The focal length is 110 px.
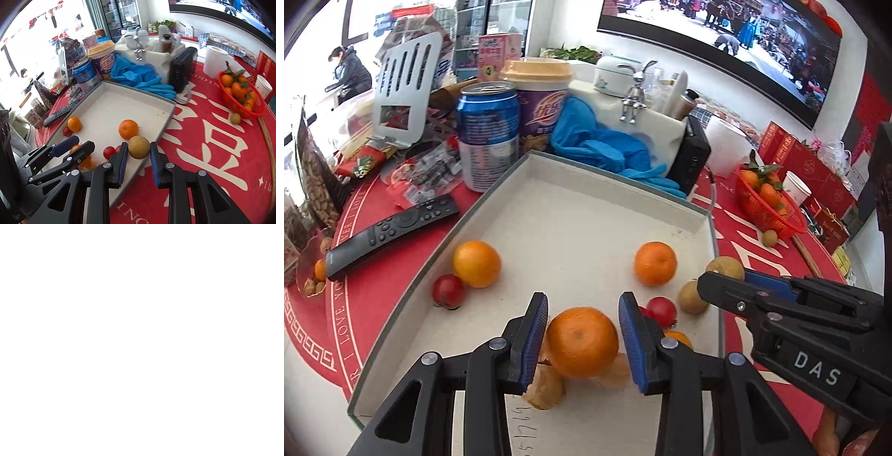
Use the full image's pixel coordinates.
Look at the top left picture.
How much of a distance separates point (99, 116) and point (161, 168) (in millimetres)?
208

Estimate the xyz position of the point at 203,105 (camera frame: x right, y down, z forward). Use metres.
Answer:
(0.153, -0.030, 0.220)

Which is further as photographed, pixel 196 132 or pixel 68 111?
pixel 68 111

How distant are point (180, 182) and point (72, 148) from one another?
157 millimetres

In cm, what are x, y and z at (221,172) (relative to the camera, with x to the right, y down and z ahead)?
(14.6, 9.7, 12.7)

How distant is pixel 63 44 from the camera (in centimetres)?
24.6

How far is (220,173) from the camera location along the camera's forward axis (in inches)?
5.01

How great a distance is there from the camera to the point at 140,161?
168 millimetres

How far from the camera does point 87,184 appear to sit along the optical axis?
6.1 cm

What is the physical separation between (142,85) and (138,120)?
8.4 centimetres

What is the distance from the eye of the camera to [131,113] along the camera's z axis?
231mm

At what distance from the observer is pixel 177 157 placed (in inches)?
6.48

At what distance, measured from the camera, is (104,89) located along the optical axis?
293 mm

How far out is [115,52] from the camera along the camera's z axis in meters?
0.26

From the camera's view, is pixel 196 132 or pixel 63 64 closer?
pixel 196 132

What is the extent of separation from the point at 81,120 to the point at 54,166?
0.14 meters

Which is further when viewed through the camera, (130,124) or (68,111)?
(68,111)
